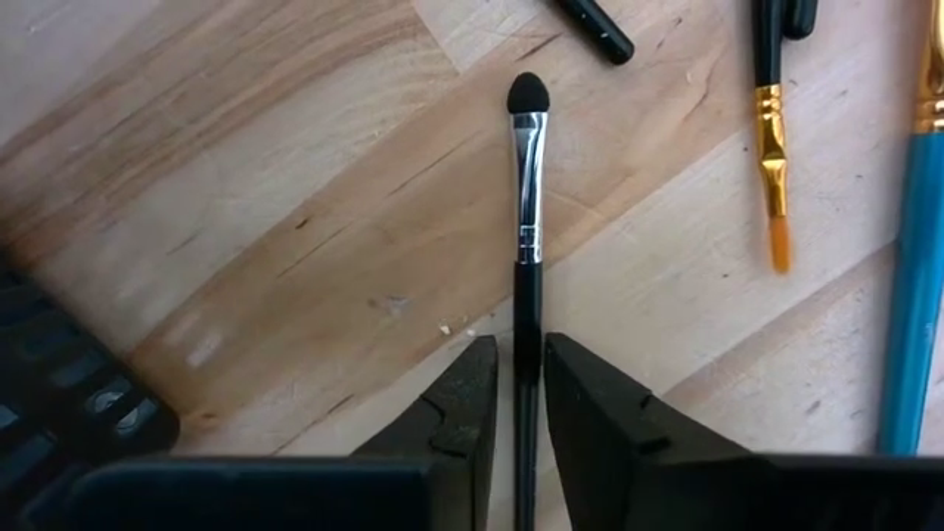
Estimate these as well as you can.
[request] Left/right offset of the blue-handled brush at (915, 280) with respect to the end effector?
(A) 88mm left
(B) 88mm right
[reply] B
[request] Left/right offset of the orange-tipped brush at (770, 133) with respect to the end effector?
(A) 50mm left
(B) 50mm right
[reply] B
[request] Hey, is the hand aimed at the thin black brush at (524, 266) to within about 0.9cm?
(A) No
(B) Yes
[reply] A
